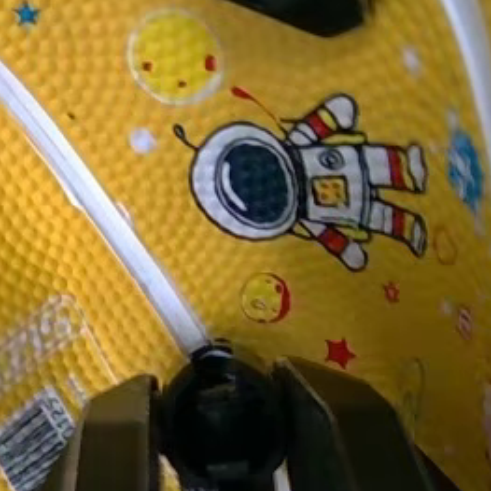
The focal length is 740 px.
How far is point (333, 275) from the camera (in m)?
0.102
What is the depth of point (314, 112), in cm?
9.3
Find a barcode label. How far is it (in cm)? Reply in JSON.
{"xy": [27, 447], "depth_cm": 10.6}
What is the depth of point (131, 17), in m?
0.093
